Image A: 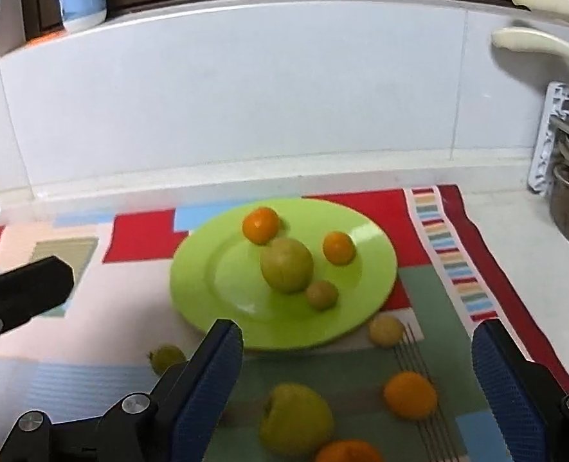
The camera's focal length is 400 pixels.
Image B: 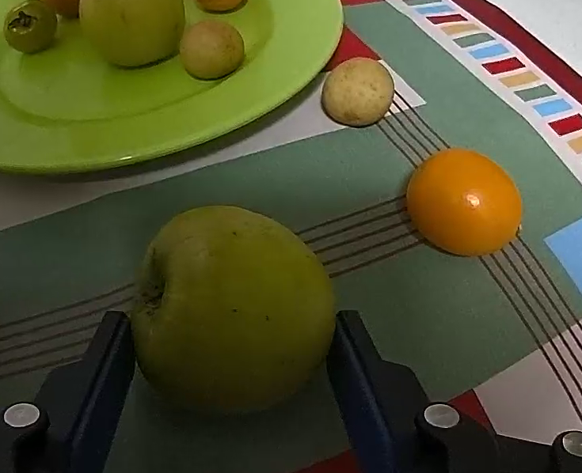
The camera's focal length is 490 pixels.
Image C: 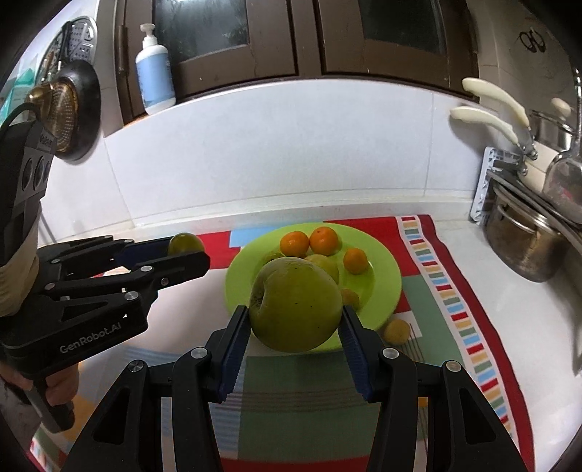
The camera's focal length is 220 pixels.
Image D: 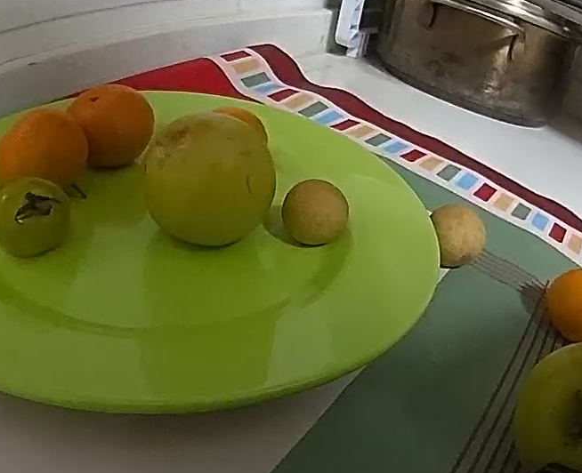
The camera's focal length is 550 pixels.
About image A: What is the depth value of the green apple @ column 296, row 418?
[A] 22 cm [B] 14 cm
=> [A]
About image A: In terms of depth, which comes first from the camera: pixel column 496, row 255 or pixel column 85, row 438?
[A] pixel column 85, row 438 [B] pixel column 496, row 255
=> [A]
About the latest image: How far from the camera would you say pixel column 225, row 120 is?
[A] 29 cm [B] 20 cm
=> [B]
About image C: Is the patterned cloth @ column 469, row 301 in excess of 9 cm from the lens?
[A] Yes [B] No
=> [A]
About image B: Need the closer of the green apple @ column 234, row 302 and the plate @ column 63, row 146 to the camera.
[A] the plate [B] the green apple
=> [B]
